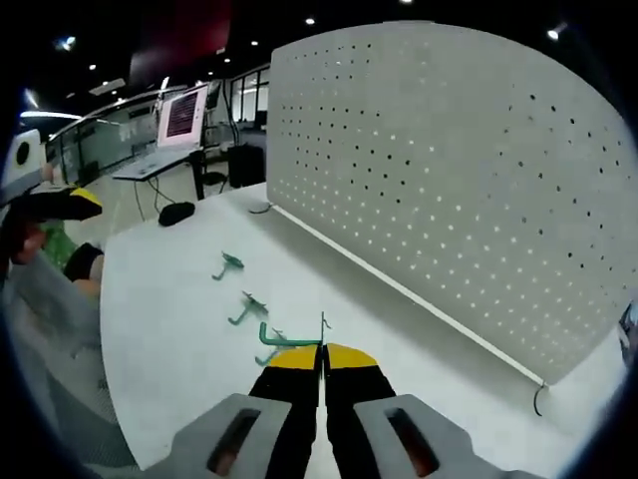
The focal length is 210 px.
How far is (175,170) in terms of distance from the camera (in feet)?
10.883

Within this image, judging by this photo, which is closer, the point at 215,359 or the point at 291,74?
the point at 215,359

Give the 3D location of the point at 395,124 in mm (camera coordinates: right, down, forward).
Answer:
(88, -147, 211)

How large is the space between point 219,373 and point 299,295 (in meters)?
0.147

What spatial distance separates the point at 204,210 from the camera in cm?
45.6

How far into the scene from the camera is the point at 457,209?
0.199 m

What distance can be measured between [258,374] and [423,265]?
24.1 centimetres

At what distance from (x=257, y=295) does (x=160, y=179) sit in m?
4.133

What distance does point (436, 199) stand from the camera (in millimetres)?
215

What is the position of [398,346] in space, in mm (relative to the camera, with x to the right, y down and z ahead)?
(92, 121, 223)

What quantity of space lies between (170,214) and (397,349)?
0.507 meters

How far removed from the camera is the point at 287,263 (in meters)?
0.330

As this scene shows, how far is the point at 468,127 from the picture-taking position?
5.99 inches

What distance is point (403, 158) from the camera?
8.85 inches

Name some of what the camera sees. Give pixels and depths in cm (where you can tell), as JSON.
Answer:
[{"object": "lit monitor", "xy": [182, 116], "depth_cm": 53.7}, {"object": "held hook", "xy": [289, 341]}, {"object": "plate", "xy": [449, 170], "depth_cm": 19.0}]

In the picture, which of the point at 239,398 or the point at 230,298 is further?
the point at 230,298

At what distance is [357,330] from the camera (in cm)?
24.1

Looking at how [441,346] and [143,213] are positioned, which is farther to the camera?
[143,213]
